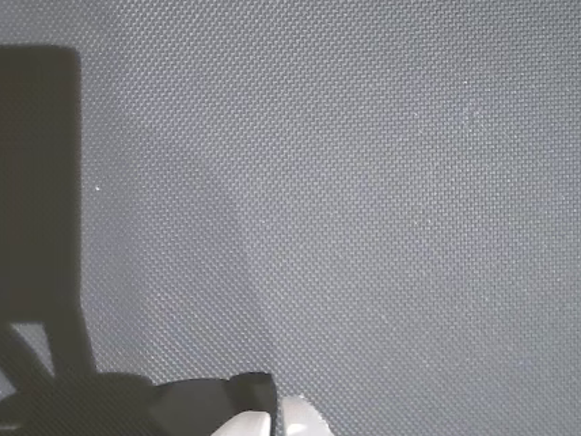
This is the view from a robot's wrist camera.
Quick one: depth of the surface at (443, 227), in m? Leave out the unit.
0.115
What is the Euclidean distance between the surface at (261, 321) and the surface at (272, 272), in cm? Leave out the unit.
1.1
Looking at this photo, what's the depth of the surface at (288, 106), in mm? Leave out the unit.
108
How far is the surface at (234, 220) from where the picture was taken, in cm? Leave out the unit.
10.5
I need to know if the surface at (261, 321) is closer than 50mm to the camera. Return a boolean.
false
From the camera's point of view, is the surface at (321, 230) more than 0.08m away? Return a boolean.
true
